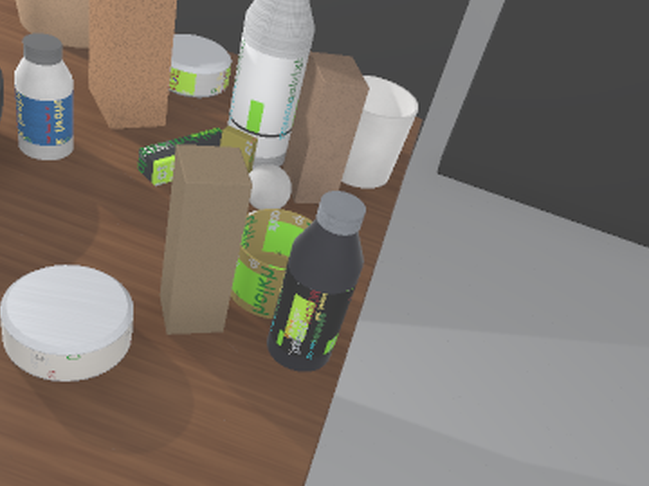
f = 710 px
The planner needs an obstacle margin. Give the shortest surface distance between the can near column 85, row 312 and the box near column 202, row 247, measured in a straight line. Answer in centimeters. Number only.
2.5
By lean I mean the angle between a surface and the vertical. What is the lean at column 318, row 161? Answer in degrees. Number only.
0
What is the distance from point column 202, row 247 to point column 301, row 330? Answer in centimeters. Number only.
9.1
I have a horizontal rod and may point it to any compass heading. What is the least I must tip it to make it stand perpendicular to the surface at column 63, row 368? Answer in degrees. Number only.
0
